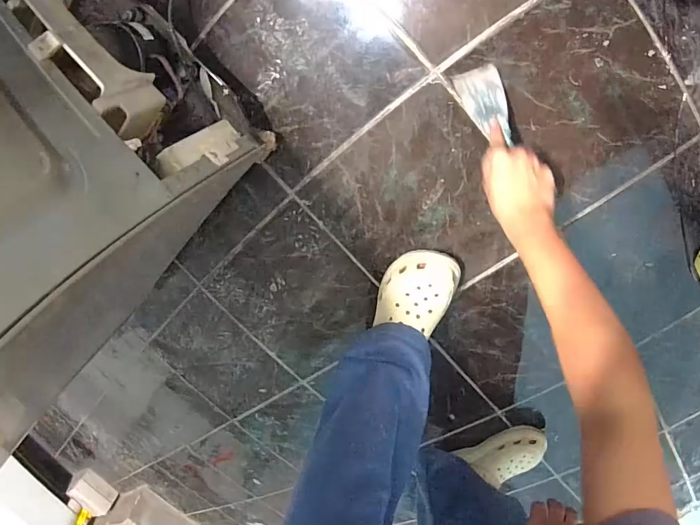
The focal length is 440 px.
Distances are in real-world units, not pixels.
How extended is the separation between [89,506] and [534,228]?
85.74 inches

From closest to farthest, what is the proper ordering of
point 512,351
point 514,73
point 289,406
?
point 514,73
point 512,351
point 289,406

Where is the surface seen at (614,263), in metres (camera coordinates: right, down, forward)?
(0.440, -0.003, 0.629)

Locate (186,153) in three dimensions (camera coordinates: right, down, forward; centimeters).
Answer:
(-19.8, -13.3, 49.1)

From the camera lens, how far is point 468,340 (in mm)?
772

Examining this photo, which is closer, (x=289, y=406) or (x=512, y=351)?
(x=512, y=351)

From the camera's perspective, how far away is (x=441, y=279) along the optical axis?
26.01 inches

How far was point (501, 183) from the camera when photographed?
0.463 meters

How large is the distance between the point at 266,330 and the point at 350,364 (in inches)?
11.61

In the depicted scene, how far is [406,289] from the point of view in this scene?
0.680 metres

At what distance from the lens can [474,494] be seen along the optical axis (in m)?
0.672

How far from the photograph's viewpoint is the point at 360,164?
661mm

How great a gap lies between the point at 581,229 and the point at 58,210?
690 mm

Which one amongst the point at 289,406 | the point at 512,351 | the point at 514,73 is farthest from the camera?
the point at 289,406

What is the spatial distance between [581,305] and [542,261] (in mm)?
71

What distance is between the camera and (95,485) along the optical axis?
156.2 cm

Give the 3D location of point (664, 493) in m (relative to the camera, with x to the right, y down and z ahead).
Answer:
(0.233, 0.169, 0.225)

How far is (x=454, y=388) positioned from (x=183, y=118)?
28.57 inches

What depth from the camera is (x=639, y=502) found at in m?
0.228

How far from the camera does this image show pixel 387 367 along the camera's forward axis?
2.108 feet

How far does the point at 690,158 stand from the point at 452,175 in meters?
0.389

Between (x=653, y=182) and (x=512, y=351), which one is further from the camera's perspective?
(x=512, y=351)
